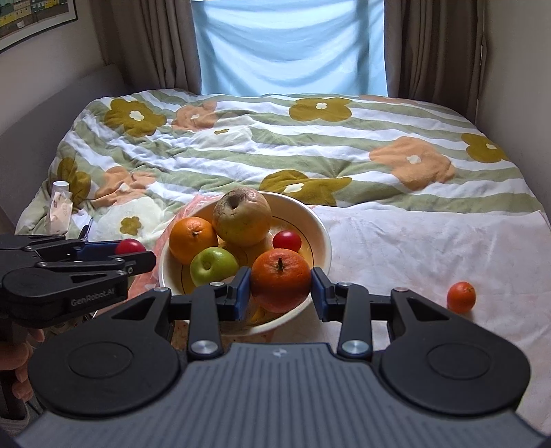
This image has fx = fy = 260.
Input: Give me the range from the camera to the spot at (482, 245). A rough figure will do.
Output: roughly 0.28 meters
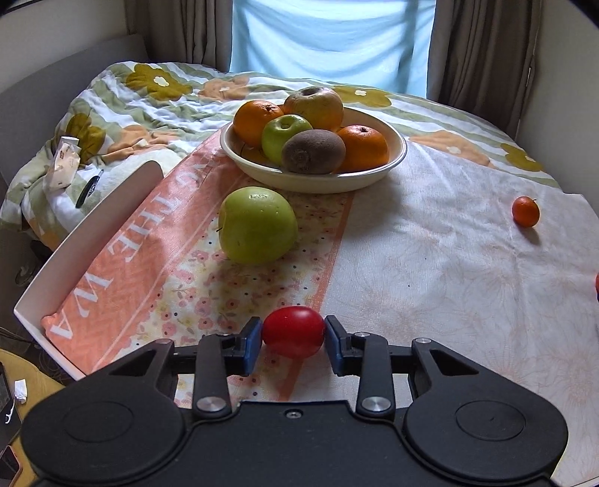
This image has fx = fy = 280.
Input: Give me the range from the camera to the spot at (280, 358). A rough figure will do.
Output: roughly 0.16 meters
